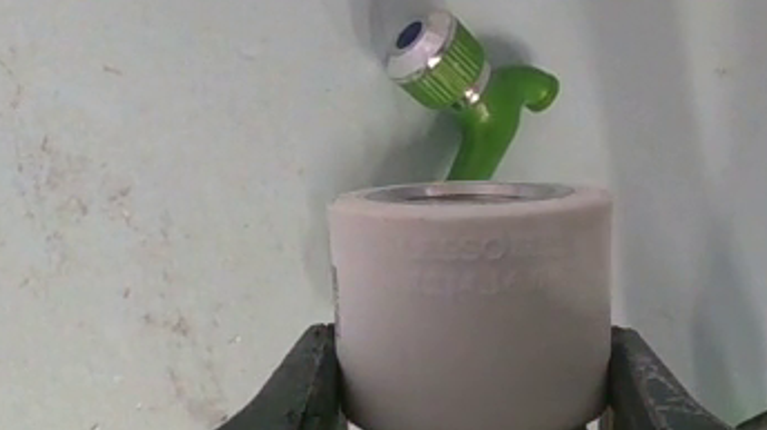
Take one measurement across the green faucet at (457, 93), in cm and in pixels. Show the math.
Real span ≈ 6.9 cm
Endpoints: (396, 43), (511, 137)
Span in pixels = √((511 - 396)² + (137 - 43)²) = 149 px
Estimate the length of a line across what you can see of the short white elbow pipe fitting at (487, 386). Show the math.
Real span ≈ 3.3 cm
Endpoints: (344, 386), (603, 386)
Span in pixels = 603 - 344 = 259 px
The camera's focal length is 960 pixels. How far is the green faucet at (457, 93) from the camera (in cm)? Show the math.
Distance from the camera = focal length × real span / span in pixels = 960 × 6.9 / 149 = 44.5 cm
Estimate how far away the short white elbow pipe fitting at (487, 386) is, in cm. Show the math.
Distance from the camera = focal length × real span / span in pixels = 960 × 3.3 / 259 = 12.2 cm
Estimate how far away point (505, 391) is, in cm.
11.5
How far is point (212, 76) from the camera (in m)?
0.385
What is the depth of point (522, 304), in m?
0.114
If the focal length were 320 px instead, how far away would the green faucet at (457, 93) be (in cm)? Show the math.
Distance from the camera = focal length × real span / span in pixels = 320 × 6.9 / 149 = 14.8 cm
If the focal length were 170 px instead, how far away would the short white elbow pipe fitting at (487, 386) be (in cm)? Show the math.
Distance from the camera = focal length × real span / span in pixels = 170 × 3.3 / 259 = 2.2 cm
